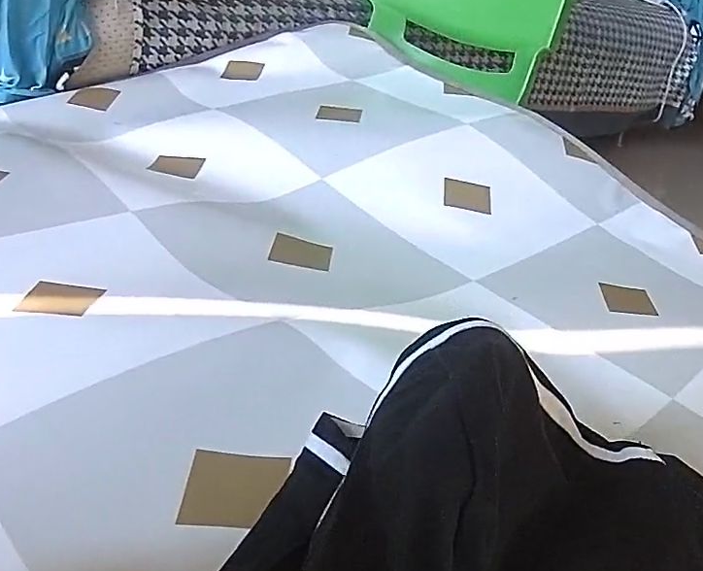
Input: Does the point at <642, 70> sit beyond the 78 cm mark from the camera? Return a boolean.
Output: true
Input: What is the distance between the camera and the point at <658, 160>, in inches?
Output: 70.3
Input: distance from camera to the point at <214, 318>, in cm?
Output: 40.1
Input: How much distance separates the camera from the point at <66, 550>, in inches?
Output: 10.2
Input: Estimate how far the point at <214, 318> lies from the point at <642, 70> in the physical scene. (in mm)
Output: 1479
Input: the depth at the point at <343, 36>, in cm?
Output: 91.4
